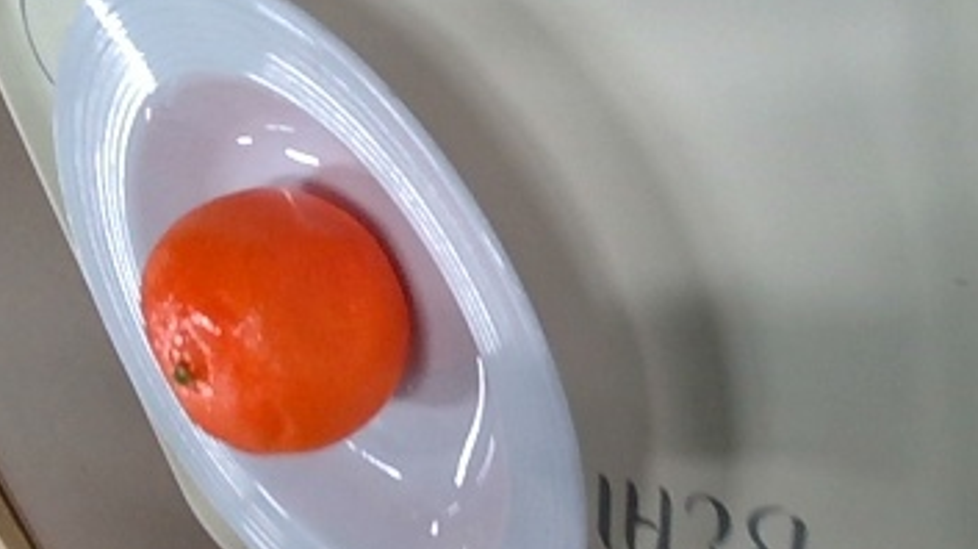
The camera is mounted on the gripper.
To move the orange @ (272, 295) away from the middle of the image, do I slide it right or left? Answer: left
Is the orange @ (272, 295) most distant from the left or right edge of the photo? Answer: right
